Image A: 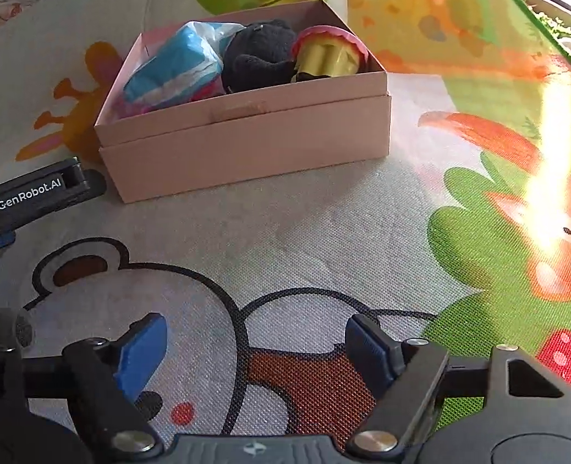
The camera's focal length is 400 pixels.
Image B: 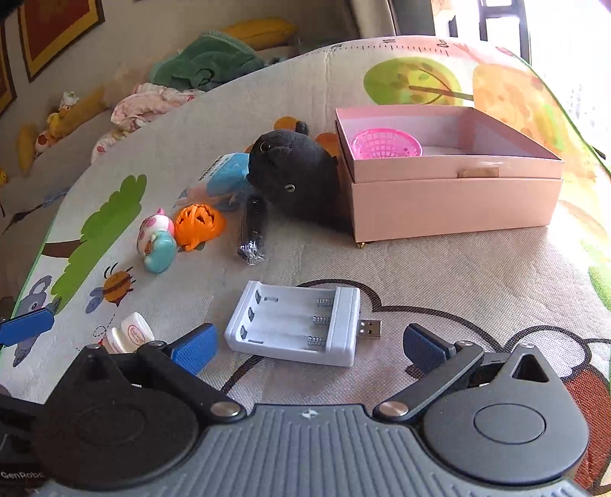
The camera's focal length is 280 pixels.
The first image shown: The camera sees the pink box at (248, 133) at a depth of 26.3 centimetres.
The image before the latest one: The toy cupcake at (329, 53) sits 25.4 centimetres from the camera.
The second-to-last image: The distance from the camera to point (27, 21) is 42.4 centimetres.
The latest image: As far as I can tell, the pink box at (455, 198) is 19.3 centimetres from the camera.
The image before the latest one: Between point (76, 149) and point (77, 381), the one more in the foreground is point (77, 381).
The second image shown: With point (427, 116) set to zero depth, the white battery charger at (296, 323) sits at -15.4 centimetres.
